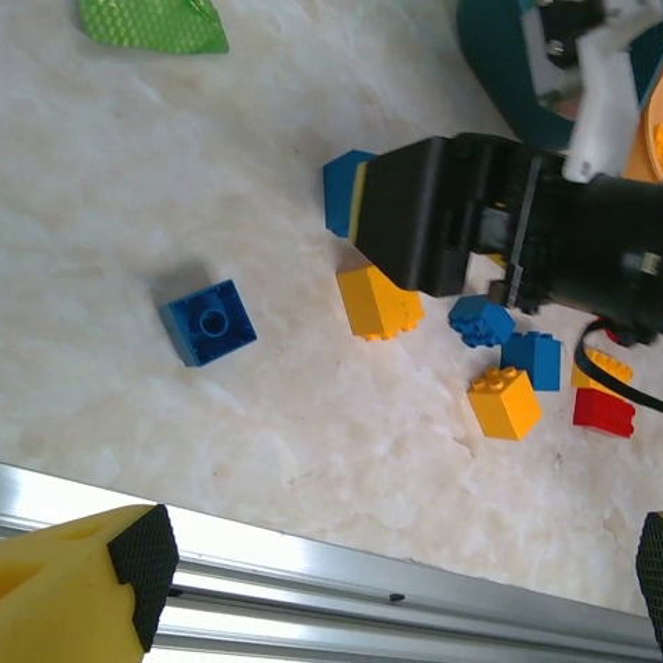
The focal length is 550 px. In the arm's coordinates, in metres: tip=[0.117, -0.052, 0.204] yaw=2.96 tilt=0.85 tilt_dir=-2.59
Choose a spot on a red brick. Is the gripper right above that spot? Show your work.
Red brick: at (602, 412)
Going straight down, the gripper lands at: (123, 435)
Offset right in the picture ≈ 0.369 m
Offset up in the picture ≈ -0.002 m
Picture right, in the arm's axes = (cos(yaw), sin(yaw)) = (cos(2.96), sin(2.96)) = (-0.984, 0.181)
Picture up, in the arm's axes = (-sin(yaw), cos(yaw)) = (-0.181, -0.984)
Move = offset right × picture right + offset up × picture up = 0.369 × (-0.984, 0.181) + (-0.002) × (-0.181, -0.984) = (-0.363, 0.069) m
Goal = tip + move = (0.117, -0.052) + (-0.363, 0.069) = (-0.246, 0.017) m
Distance to move = √((-0.363)² + 0.069²) = 0.369 m
Lined up (within 0.02 m)? 0.369 ≥ 0.02, so no
